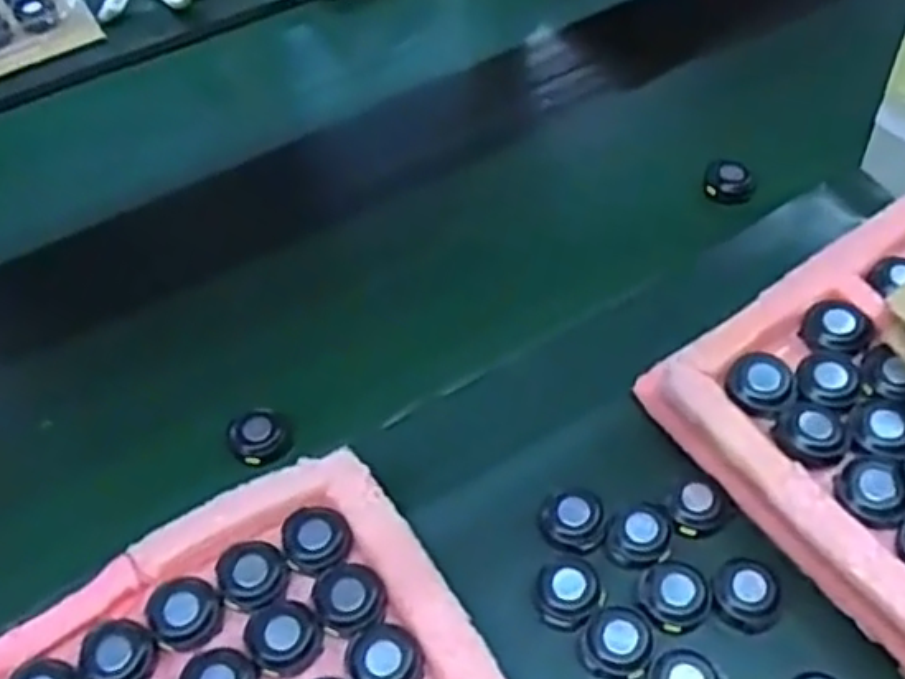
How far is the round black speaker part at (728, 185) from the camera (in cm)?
57.2
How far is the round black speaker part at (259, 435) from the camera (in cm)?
46.9
